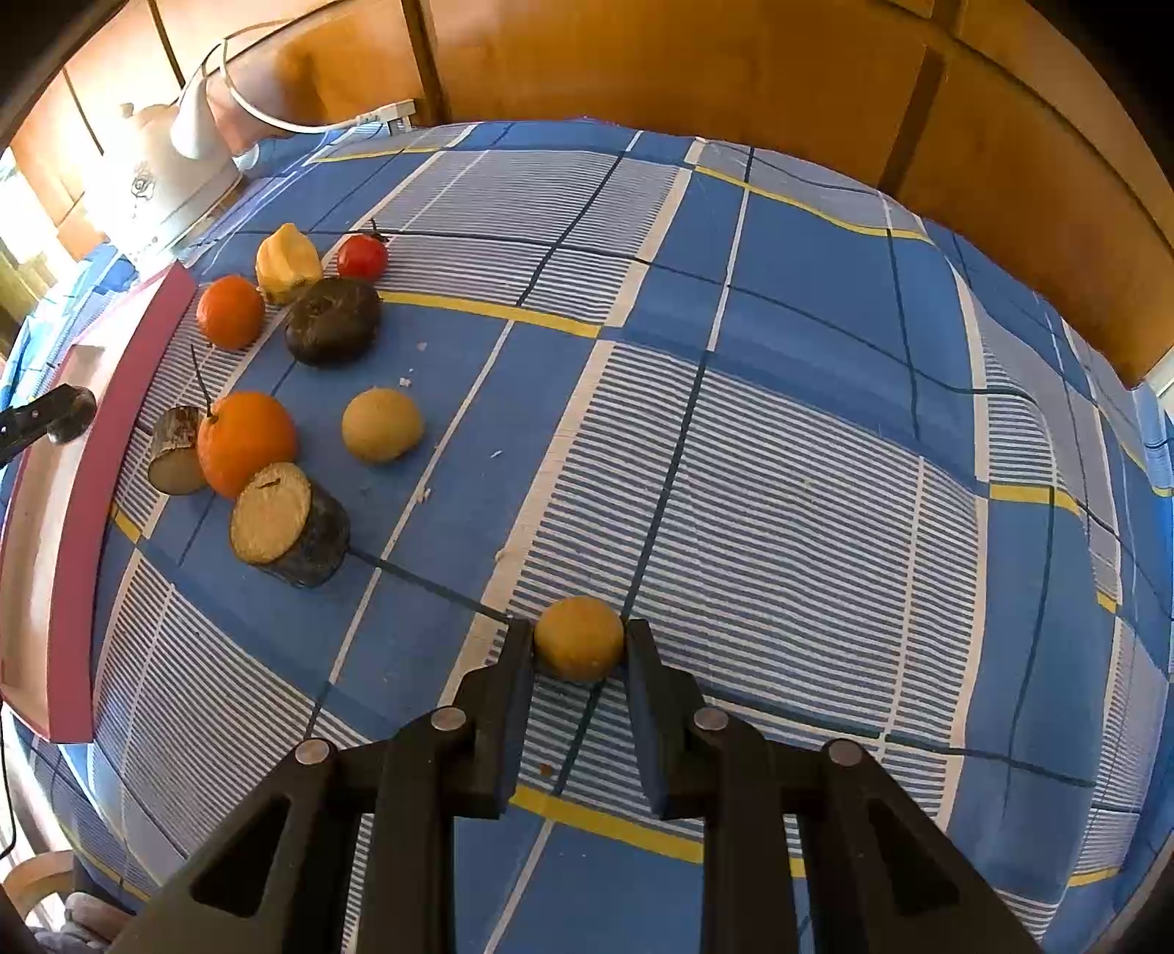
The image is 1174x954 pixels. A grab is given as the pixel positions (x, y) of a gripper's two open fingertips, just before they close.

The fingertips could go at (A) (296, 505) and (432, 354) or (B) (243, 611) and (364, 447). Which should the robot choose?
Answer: B

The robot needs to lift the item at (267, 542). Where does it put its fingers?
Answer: [[266, 607], [338, 459]]

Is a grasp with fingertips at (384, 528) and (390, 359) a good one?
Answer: Yes

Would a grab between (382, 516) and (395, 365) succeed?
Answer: Yes

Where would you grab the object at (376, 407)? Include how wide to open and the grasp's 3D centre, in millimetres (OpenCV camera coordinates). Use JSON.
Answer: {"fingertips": [[382, 527], [394, 359]], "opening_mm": 68, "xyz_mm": [-66, -27, 144]}

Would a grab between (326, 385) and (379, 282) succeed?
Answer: Yes

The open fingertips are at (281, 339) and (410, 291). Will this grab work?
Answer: Yes

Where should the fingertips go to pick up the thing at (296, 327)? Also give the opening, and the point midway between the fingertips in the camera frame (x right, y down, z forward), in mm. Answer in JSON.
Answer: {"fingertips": [[278, 376], [402, 286]], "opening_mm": 67, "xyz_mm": [-103, -79, 163]}

